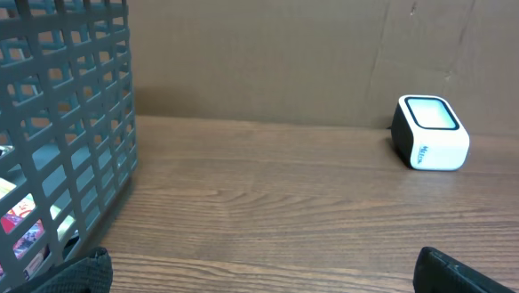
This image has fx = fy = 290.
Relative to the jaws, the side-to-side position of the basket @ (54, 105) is 13.6 cm left.
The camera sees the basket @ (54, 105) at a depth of 19.2 cm.
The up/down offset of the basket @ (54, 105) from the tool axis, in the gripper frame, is 2.1 cm up.
